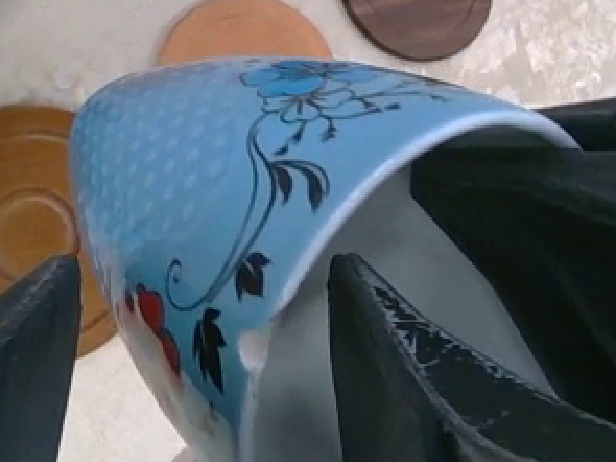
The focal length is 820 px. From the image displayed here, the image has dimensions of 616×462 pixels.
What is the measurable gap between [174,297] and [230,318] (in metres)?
0.01

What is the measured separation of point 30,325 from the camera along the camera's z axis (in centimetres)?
10.7

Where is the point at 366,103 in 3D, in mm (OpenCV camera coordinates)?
(9, -20, 128)

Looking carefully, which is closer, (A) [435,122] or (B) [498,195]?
(A) [435,122]

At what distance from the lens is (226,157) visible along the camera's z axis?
131mm

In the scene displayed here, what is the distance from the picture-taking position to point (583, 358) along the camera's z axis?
14.7cm

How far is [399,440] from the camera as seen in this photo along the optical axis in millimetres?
83

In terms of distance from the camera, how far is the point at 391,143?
0.384 ft

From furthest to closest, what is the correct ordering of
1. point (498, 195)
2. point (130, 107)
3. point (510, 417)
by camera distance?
point (130, 107), point (498, 195), point (510, 417)

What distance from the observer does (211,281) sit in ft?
0.40

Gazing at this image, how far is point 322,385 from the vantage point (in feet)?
0.58

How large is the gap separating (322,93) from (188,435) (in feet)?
0.20

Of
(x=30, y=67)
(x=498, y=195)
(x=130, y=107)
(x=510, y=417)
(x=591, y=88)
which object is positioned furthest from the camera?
(x=591, y=88)

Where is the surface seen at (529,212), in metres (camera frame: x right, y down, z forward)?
(0.036, -0.003, 0.138)

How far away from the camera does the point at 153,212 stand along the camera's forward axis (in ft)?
0.46

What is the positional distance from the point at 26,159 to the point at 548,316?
0.24m

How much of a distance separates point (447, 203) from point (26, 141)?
22.9 cm

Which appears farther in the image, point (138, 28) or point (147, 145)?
point (138, 28)

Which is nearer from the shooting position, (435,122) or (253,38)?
(435,122)

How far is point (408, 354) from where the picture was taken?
9.8 cm

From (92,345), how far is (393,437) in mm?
278

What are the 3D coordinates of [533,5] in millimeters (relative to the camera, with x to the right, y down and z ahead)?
(124, -124, 444)
